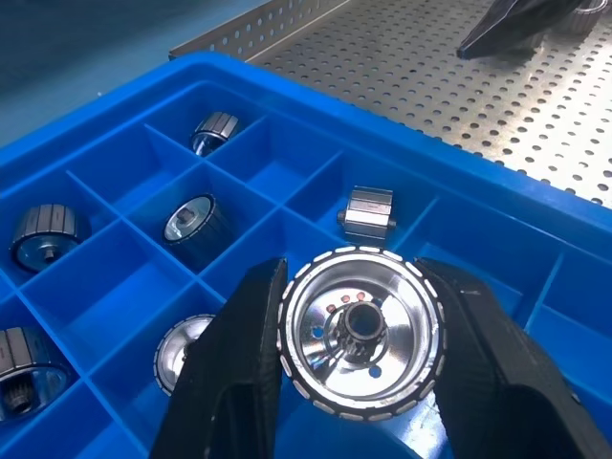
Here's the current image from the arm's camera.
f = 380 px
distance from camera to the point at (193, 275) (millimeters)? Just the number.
159
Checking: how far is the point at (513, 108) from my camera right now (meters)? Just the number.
0.282
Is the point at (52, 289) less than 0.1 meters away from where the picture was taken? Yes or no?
no
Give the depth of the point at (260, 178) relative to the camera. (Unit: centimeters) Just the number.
23.6
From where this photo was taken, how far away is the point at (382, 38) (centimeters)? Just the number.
36.7
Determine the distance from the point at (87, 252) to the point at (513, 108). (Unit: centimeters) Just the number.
30.1
